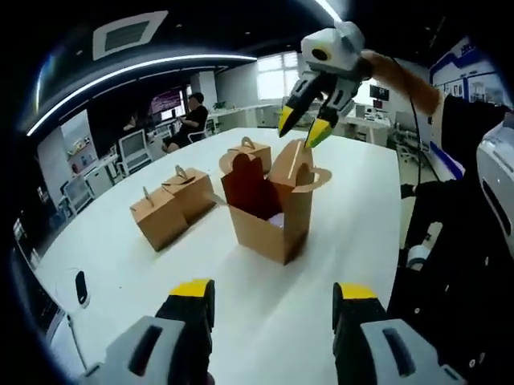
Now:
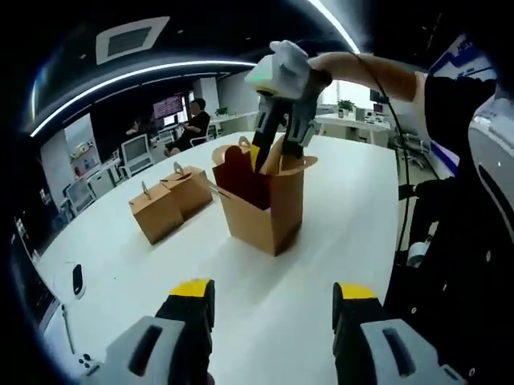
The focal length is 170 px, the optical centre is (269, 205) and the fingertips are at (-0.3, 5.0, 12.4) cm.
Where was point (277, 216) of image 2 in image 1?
[288, 229]
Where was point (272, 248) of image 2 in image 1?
[282, 258]
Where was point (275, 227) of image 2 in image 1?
[285, 240]
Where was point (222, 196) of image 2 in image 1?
[230, 206]
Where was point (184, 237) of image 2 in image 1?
[189, 244]
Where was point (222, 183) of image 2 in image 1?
[230, 194]
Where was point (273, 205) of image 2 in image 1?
[285, 219]
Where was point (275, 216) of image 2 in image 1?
[286, 229]
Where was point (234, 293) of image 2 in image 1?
[245, 303]
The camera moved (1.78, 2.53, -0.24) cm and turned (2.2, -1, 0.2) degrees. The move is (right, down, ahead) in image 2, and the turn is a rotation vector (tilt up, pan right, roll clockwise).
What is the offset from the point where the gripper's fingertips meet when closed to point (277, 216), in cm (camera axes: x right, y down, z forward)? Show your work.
Same point in image 1: (288, 229)
Lens distortion: small
Corrected for the turn = (288, 229) rotated by (-2.2, 1, -0.2) degrees = (291, 236)
Disparity in y = 236 − 216 = 20 px
Pixels from centre = 236 − 205 = 31 px
Depth = (focal length × move down − pixels from centre × move ahead) / disparity = (170 × 2.53 − 31 × (-0.24)) / 20 = (430.1 − (-7.44)) / 20 = 437.54 / 20 = 21.9 cm
Right of the camera = (x − centre x) × depth / focal length = (277 − 269) × 21.9 / 170 = 1.0 cm
Down from the camera = (y − centre y) × depth / focal length = (216 − 205) × 21.9 / 170 = 1.4 cm
From the fingertips = (right, down, depth) − fingertips = (1.0, 1.4, 21.9) − (-0.3, 5.0, 12.4) = (1.3, -3.6, 9.5) cm
Is that point where the fingertips would close? no
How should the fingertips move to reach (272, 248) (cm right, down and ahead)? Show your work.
Same point in image 1: (282, 258)
Lens distortion: too large to triangulate
Estimated depth ≈ 24.8 cm
Right of the camera = (x − centre x) × depth / focal length = (272 − 269) × 24.8 / 170 = 0.4 cm
Down from the camera = (y − centre y) × depth / focal length = (248 − 205) × 24.8 / 170 = 6.3 cm
From the fingertips = (right, down, depth) − fingertips = (0.4, 6.3, 24.8) − (-0.3, 5.0, 12.4) = (0.7, 1.3, 12.4) cm
Is that point where the fingertips would close? no
